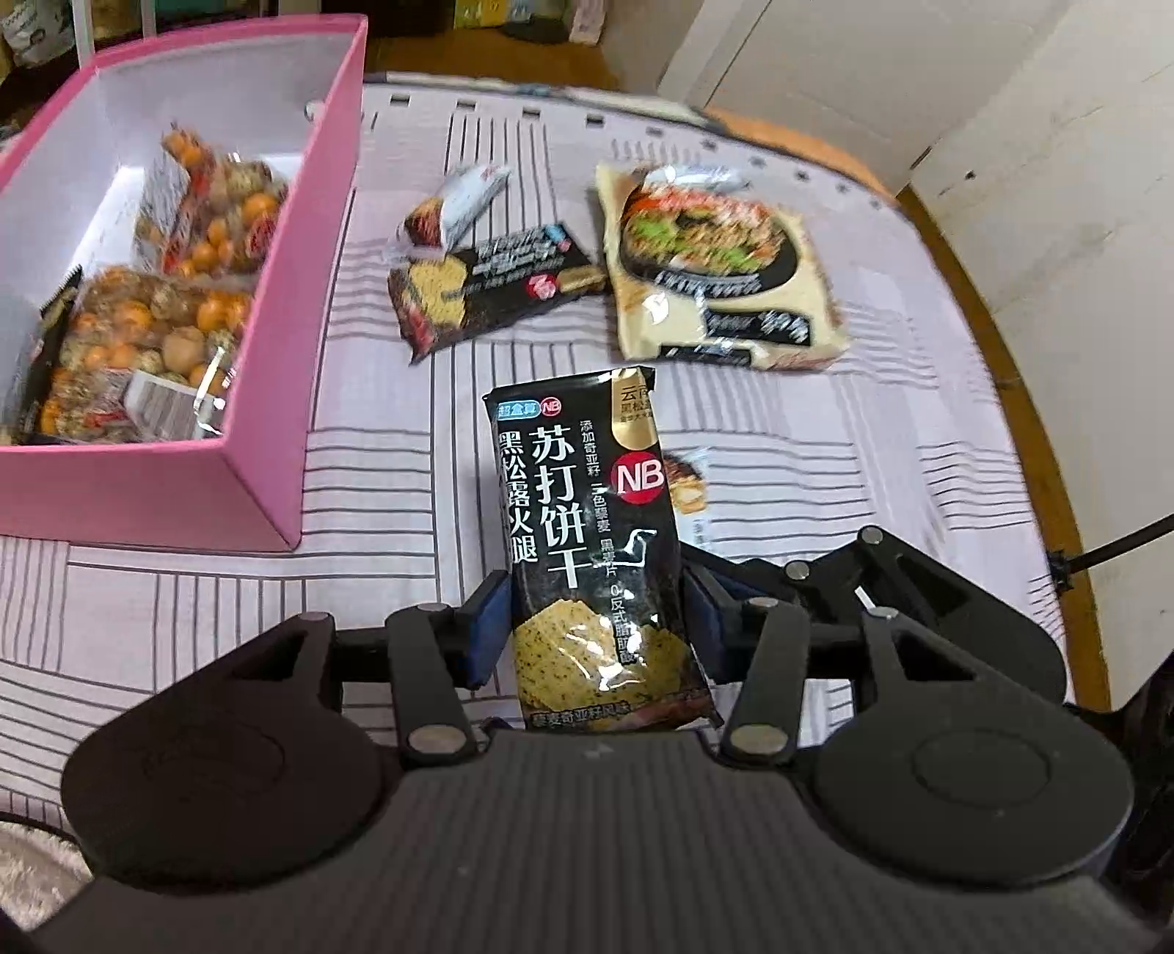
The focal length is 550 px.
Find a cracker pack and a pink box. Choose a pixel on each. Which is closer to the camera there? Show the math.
Cracker pack: at (591, 529), depth ~ 14.2 cm
Pink box: at (287, 353), depth ~ 18.1 cm
Compare the depths: 14.2 < 18.1
Closer to the camera: cracker pack
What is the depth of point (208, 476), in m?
0.129
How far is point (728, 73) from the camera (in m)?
1.106
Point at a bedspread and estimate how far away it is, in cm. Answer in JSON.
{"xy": [844, 470], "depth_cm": 32.8}
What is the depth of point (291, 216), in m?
0.158
